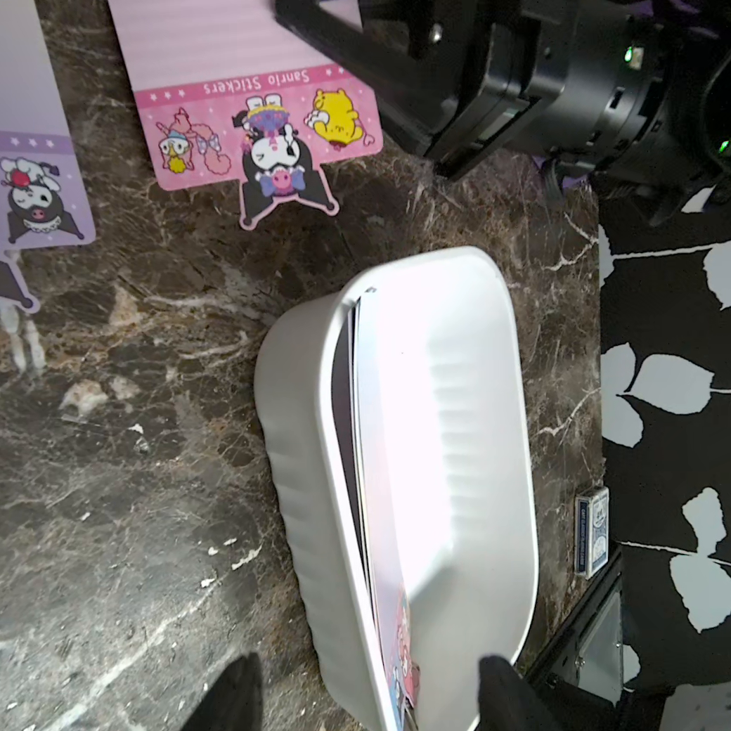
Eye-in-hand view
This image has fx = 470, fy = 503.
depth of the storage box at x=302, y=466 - 20.2 centimetres
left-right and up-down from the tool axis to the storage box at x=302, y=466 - left 2.4 centimetres / down 2.3 centimetres
